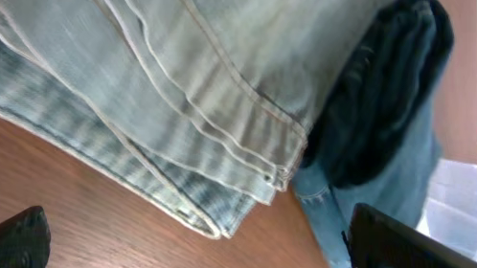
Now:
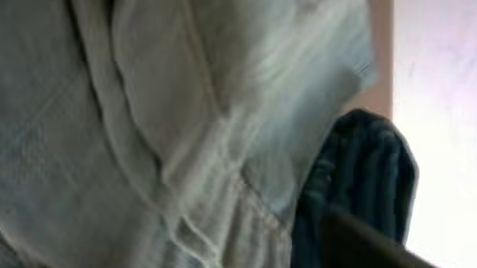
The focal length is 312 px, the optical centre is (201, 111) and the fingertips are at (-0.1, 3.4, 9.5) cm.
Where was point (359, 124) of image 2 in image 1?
[404, 8]
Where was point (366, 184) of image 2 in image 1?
[398, 62]
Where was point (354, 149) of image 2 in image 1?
[392, 33]
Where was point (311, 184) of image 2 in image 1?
[351, 66]
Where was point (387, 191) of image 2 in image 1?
[415, 66]
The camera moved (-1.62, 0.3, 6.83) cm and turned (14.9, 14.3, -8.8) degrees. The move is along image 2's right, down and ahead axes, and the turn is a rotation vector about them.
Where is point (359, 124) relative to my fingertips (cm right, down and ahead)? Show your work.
Match in image 1: (404, 8)
Lens distortion: small
Corrected for the turn = (404, 8) rotated by (-14.9, -14.3, 8.8) degrees = (307, 121)
Disparity in x = 307 - 359 = -52 px
Pixels from centre = 307 - 201 = 106 px
Depth = (focal length * move right - pixels from centre * move ahead) / disparity = (312 * (-1.62) - 106 * 6.83) / (-52) = (-505.44 - 723.98) / (-52) = -1229.42 / (-52) = 23.6 cm
Right of the camera = (x - centre x) * depth / focal length = (359 - 201) * 23.6 / 312 = 12.0 cm
Down from the camera = (y - centre y) * depth / focal length = (124 - 111) * 23.6 / 312 = 1.0 cm
From the fingertips = (right, down, depth) - fingertips = (12.0, 1.0, 23.6) - (-0.1, 3.4, 9.5) = (12.1, -2.4, 14.1) cm
Between the fingers? no
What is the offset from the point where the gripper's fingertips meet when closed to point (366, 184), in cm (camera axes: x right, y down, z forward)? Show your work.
Match in image 1: (398, 62)
Lens distortion: small
Corrected for the turn = (398, 62) rotated by (-14.9, -14.3, 8.8) degrees = (301, 167)
Disparity in x = 301 - 366 = -65 px
Pixels from centre = 301 - 201 = 100 px
Depth = (focal length * move right - pixels from centre * move ahead) / disparity = (312 * (-1.62) - 100 * 6.83) / (-65) = (-505.44 - 683) / (-65) = -1188.44 / (-65) = 18.3 cm
Right of the camera = (x - centre x) * depth / focal length = (366 - 201) * 18.3 / 312 = 9.7 cm
Down from the camera = (y - centre y) * depth / focal length = (184 - 111) * 18.3 / 312 = 4.3 cm
From the fingertips = (right, down, depth) - fingertips = (9.7, 4.3, 18.3) - (-0.1, 3.4, 9.5) = (9.8, 0.9, 8.8) cm
Between the fingers? no
